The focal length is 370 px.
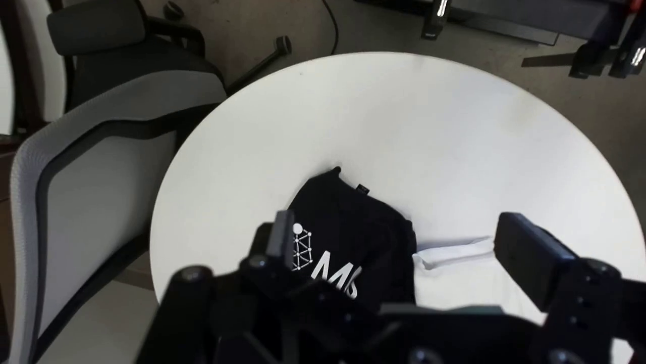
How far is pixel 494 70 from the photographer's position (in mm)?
1187

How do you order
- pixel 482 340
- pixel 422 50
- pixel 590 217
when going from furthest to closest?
pixel 422 50
pixel 590 217
pixel 482 340

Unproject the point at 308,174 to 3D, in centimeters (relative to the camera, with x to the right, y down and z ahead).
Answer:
(-2.5, -1.4, 66.1)

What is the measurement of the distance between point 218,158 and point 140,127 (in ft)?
0.462

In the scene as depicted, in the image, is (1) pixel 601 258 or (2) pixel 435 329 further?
(1) pixel 601 258

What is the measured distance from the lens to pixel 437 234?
0.635 meters

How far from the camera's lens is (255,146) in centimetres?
66.8

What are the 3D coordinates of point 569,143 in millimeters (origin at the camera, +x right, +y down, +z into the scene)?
(362, -57, 544)

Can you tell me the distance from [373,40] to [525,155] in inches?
31.56

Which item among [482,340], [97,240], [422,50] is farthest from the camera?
[422,50]

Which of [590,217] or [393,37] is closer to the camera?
[590,217]

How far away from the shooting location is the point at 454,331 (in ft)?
0.296

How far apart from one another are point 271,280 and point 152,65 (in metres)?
0.917

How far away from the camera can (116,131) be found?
0.558 metres

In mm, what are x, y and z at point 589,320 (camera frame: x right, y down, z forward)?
(62, 32, 87)

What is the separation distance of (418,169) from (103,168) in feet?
1.619

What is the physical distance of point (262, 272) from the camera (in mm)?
110

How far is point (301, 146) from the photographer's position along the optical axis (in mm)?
648

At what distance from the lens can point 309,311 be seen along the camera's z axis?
3.46 inches

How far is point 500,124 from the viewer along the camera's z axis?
1.839 feet

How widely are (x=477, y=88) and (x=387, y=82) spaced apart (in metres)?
0.134
